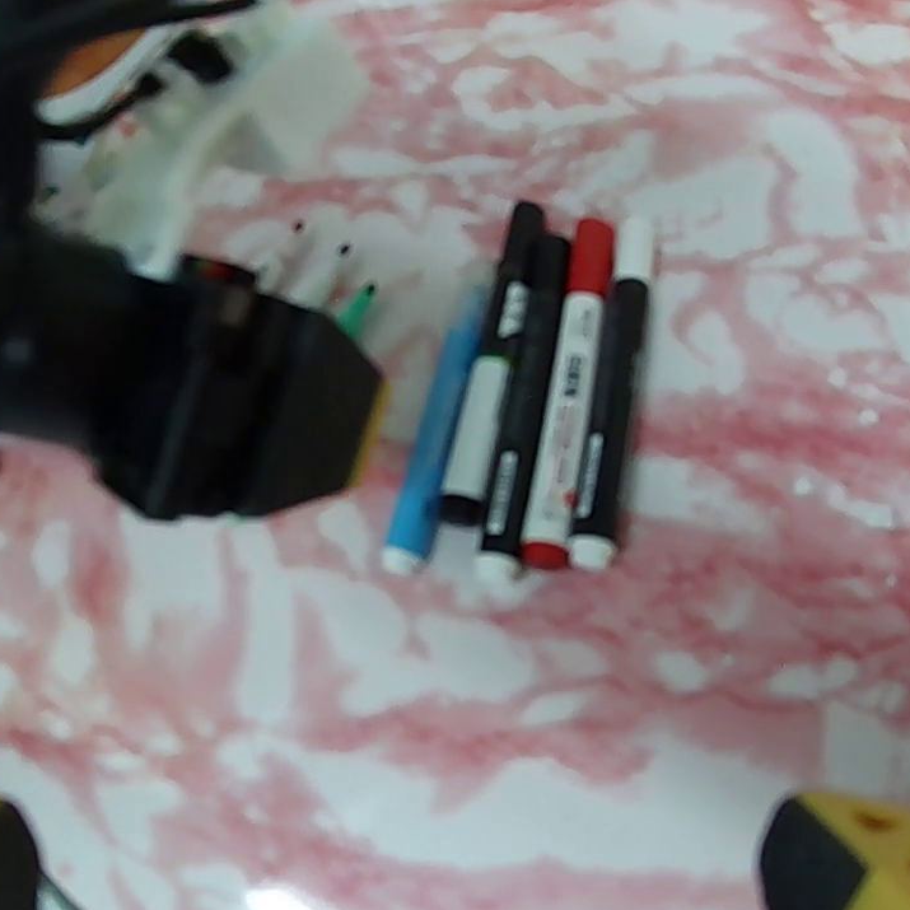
Quick check: is the pens at pixel (527, 396) on the right side of the gripper? Yes or no?
Answer: Yes
With a forward move of 56 centimeters, do the fingertips end up short of where they'd be level with the pens at pixel (527, 396)? Yes or no?
Answer: No
